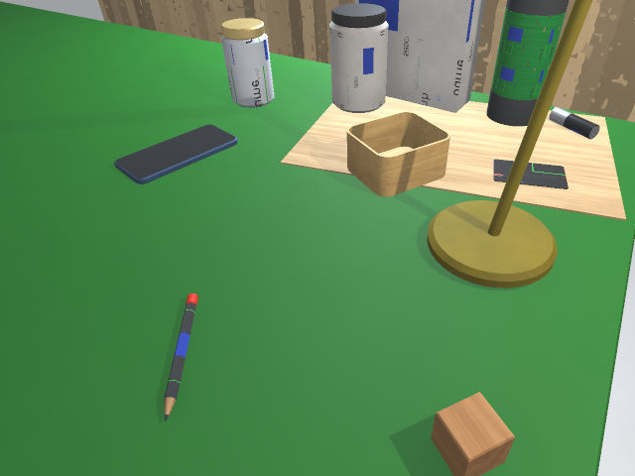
Input: I'm wondering how far the pencil at (180, 354) is from the card at (533, 175).
Output: About 44.7 centimetres.
Input: Is the distance from the camera to point (74, 31) smaller than the distance from the camera to the card at (533, 175)? Write 1 for yes and 0 for no.
Output: 0
Input: Which one is less deep in the scene, the jar at (358, 57) or the cube at (471, 436)?
Output: The cube.
Input: What's the range from the camera to the pencil at (180, 354)?
Output: About 37.0 centimetres.
Input: Where along the depth axis is point (383, 151), counting from the camera?
Output: About 60.8 centimetres.
Input: What's the camera depth reading for point (522, 232)?
Output: About 44.4 centimetres.
Input: What depth does the camera see point (152, 205) at?
Output: About 54.8 centimetres.
